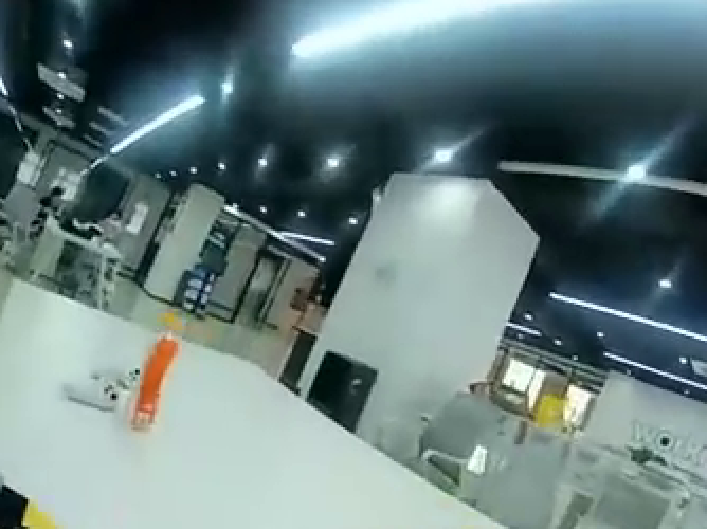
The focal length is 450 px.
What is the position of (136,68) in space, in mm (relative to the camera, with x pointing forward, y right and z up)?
(4277, -2481, 2260)

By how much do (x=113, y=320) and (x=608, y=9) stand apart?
264.2 centimetres

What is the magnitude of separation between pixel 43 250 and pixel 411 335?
4806 millimetres

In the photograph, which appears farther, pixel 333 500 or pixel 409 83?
pixel 409 83

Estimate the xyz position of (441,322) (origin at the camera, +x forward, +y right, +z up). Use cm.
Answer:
(321.5, 64.4, -42.5)

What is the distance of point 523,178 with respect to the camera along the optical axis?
3.44 metres

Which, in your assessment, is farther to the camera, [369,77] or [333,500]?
[369,77]

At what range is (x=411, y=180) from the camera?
3843 mm

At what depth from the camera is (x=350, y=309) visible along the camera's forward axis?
143.90 inches

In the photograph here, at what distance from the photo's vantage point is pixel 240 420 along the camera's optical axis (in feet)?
3.70

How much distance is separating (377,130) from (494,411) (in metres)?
2.51

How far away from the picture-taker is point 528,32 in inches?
83.23

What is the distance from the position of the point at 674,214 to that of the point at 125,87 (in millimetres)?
5937

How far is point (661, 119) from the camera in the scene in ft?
6.83

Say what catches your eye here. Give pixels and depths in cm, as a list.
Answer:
- orange bottle [153,381]: 78.1 cm

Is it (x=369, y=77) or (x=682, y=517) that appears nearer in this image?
(x=682, y=517)

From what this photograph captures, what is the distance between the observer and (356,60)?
300.8 centimetres

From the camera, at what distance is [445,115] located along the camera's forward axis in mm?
3154
